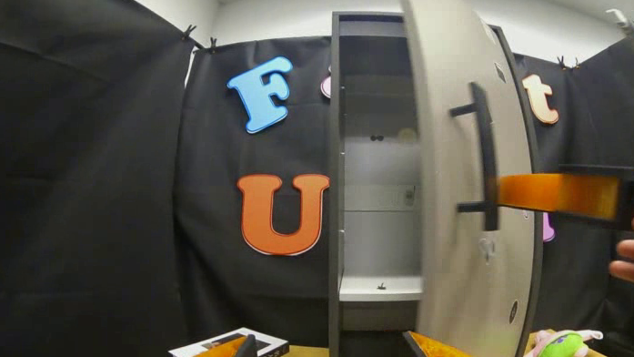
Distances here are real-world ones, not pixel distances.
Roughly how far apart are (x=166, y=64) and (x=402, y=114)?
874 millimetres

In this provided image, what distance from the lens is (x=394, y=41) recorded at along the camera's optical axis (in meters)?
0.55

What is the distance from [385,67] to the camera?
0.71m

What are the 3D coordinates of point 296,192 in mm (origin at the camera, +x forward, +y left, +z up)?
(913, 66, -50)

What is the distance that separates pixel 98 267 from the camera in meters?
0.64

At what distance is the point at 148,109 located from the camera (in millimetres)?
861

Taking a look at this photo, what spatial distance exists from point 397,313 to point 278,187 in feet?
1.83

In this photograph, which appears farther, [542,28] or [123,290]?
[542,28]

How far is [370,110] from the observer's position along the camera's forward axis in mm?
759

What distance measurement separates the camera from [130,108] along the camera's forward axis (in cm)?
79.6

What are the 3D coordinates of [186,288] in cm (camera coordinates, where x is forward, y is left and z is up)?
(89.8, 47.4, -42.7)

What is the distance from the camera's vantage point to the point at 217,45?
1.15 metres

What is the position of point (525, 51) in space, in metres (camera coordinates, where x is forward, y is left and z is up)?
(1.094, -1.046, 0.799)

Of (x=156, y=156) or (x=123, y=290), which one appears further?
(x=156, y=156)

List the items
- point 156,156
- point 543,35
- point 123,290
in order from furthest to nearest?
1. point 543,35
2. point 156,156
3. point 123,290

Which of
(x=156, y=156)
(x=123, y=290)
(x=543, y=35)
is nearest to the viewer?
(x=123, y=290)

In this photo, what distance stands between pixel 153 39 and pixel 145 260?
893 millimetres

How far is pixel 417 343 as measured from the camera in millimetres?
117

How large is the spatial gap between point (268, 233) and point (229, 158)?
0.33m

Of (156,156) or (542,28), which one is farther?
(542,28)

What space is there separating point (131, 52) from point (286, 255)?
96.2 cm

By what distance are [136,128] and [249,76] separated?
1.597 feet

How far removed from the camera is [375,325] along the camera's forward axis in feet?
2.08
